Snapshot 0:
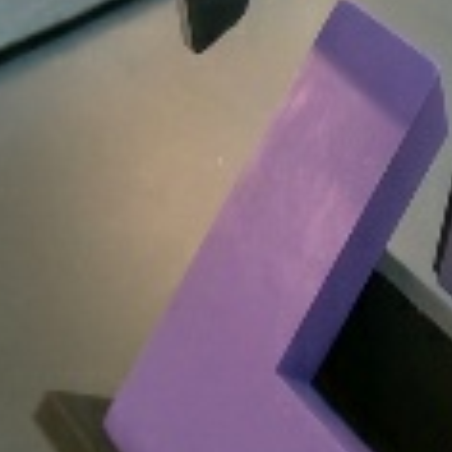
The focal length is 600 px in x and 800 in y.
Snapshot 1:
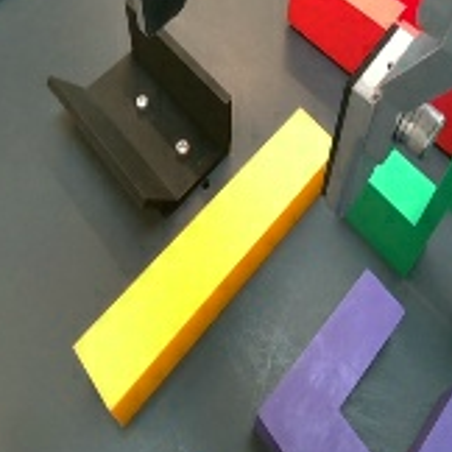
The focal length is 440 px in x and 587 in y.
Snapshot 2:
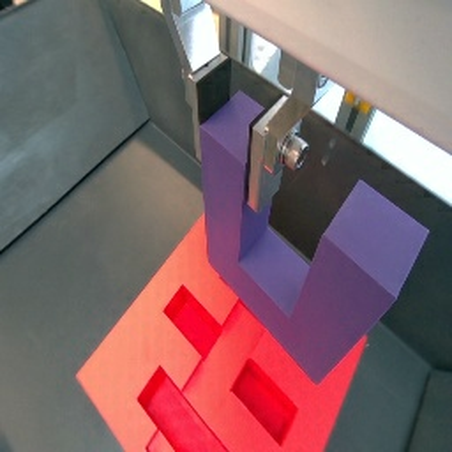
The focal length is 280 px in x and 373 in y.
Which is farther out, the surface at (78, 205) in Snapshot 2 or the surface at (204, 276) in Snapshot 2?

the surface at (78, 205) in Snapshot 2

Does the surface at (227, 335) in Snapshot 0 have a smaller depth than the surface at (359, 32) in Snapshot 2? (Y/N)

N

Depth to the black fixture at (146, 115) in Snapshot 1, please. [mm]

about 357 millimetres

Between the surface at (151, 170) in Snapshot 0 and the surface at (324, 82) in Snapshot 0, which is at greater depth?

the surface at (151, 170) in Snapshot 0

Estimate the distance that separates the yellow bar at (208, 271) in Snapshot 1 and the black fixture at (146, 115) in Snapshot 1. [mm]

about 135 millimetres

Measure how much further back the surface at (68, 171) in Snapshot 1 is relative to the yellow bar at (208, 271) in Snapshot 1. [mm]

about 71 millimetres

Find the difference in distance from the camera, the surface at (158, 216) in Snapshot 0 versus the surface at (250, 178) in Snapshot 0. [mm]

about 89 millimetres

